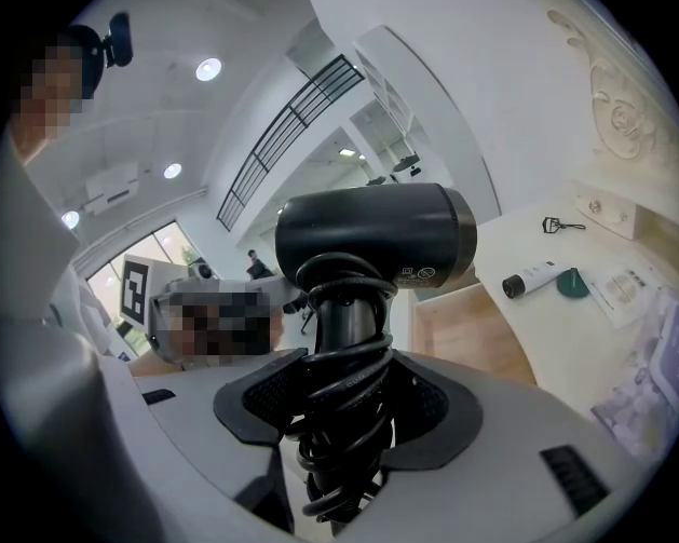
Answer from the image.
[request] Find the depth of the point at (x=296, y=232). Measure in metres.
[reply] 0.103m
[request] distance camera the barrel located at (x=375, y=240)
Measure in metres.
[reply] 0.093m
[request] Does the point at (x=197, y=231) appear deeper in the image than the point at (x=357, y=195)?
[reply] Yep
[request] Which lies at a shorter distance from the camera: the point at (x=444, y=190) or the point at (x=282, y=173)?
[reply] The point at (x=444, y=190)
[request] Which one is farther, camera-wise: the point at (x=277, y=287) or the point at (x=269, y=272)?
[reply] The point at (x=269, y=272)
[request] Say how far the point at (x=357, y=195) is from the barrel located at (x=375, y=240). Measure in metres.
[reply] 0.032m
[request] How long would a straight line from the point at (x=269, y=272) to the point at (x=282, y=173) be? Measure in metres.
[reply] 2.742m
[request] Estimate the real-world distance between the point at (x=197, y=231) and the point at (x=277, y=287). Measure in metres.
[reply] 6.152m
